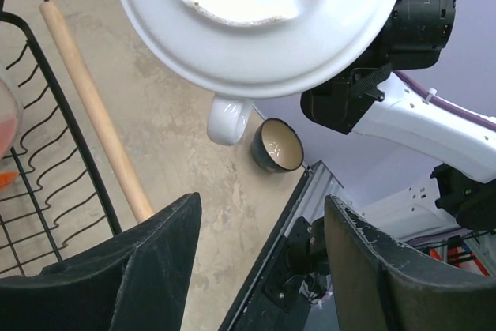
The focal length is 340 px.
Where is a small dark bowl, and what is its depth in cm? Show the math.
Position in the image: (277, 151)
Endpoints: (257, 130), (298, 166)
Apparent size = √((298 - 257)² + (166 - 130)²) = 55 px
Real size ≈ 12.0 cm
Distance from the camera = focal length · real size / apparent size = 340 · 12.0 / 55 = 74.2 cm
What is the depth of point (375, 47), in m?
0.291
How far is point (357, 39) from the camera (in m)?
0.110
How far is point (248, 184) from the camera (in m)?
0.702
